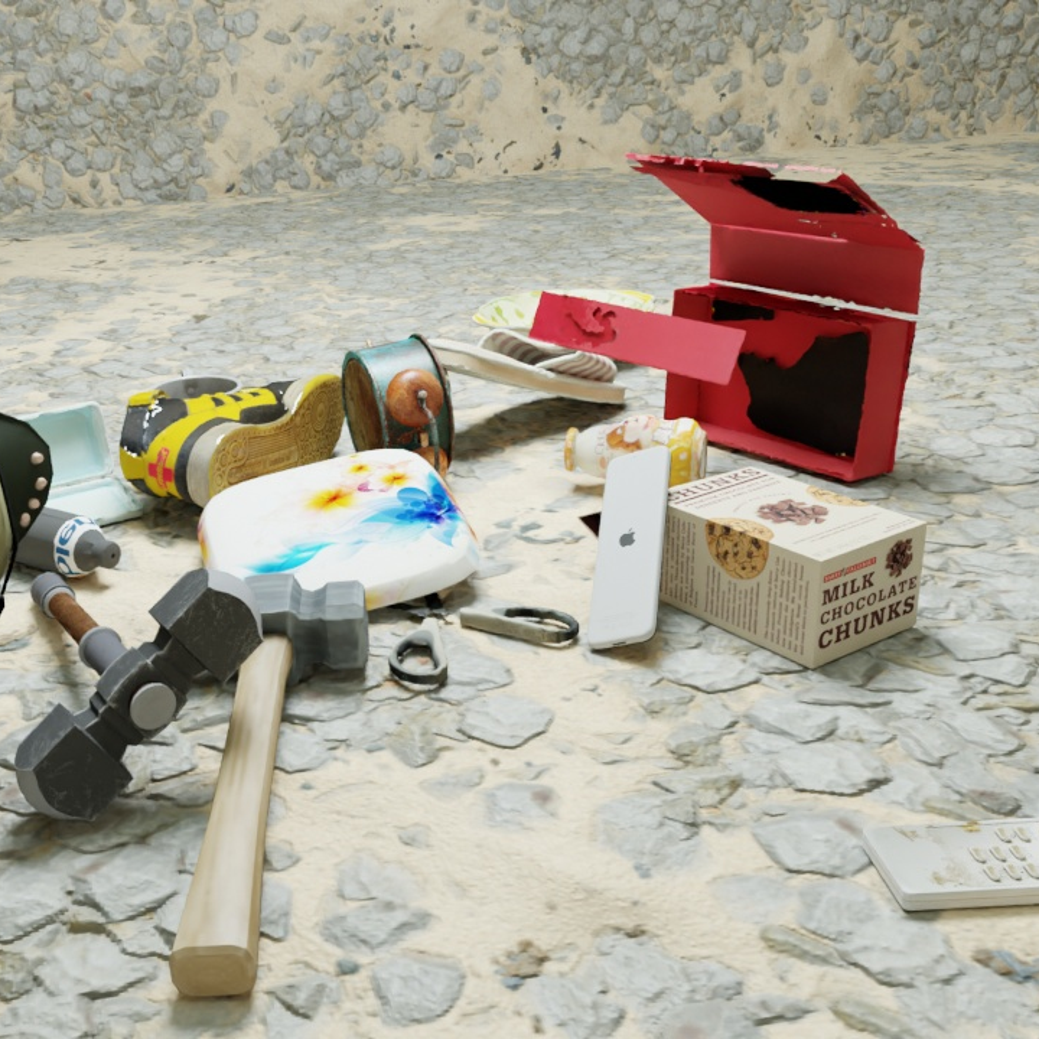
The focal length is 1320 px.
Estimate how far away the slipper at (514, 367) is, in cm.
122.0
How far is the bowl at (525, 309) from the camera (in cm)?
145.3
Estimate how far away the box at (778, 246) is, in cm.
106.1
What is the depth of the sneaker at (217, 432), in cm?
112.0
